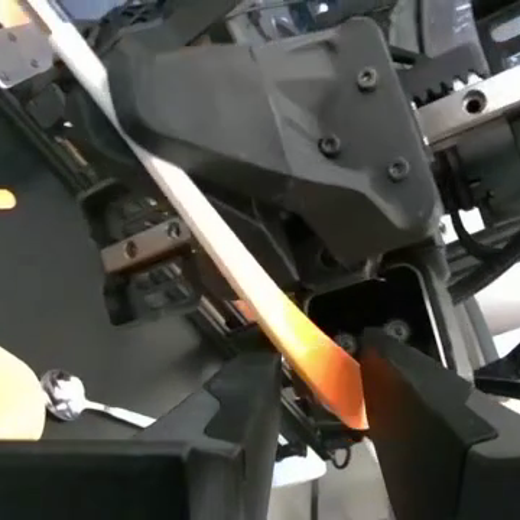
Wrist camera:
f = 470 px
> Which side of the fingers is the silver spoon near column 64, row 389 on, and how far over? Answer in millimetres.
Probably 183 millimetres to the left.
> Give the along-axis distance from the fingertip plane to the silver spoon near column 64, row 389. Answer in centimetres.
Still 22.3 centimetres.
